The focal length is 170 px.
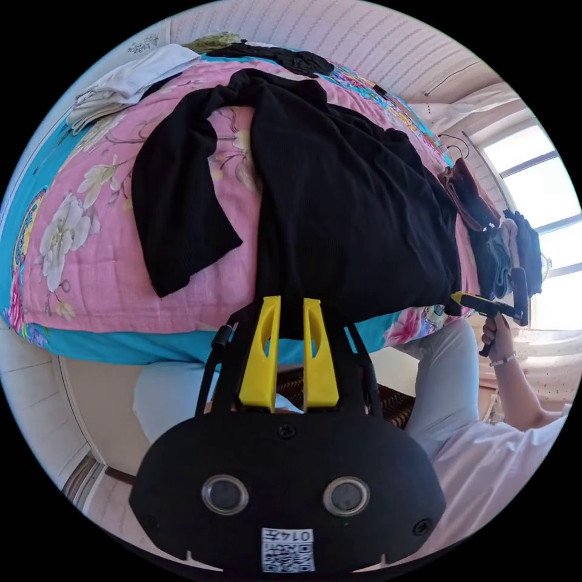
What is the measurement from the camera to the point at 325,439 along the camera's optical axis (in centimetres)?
4.3

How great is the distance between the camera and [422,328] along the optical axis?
358mm

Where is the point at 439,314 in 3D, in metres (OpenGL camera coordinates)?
(0.409, -0.049, -0.380)

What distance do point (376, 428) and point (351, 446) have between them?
0.45 inches

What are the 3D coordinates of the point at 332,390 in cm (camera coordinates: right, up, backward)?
(1.6, -3.9, -6.5)

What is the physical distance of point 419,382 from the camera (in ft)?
1.328

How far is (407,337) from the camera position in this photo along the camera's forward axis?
1.104ft

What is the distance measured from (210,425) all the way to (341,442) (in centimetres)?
4.4

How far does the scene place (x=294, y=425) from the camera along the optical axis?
48 mm

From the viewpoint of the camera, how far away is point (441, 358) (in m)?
0.389

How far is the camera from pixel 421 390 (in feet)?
1.213

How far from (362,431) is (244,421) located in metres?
0.040

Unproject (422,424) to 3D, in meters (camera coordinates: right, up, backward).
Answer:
(0.311, -0.309, -0.274)

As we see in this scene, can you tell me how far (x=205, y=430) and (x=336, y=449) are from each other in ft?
0.143

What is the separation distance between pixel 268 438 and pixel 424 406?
1.652 feet

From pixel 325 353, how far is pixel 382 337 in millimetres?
278

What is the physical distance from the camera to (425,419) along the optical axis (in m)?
0.279

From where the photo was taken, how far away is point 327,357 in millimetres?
79
